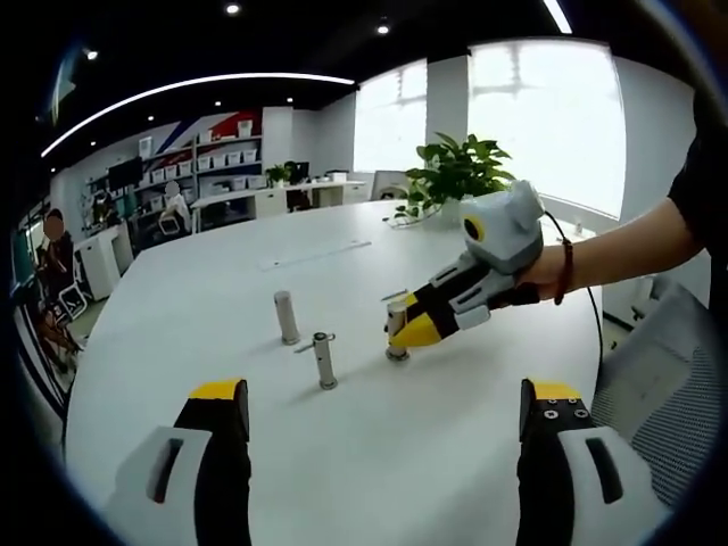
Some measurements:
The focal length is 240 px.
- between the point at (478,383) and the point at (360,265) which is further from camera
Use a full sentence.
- Between the point at (478,383) and the point at (360,265), the greater distance from the camera belongs to the point at (360,265).
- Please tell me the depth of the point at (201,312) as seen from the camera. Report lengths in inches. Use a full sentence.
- The range from the camera to the point at (201,312) is 12.3 inches.
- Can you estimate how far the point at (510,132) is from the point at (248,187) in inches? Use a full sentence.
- A string stretched from the point at (248,187) to the point at (510,132) would measure 189.0 inches.
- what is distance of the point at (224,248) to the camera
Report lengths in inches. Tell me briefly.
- The point at (224,248) sits 23.6 inches from the camera.
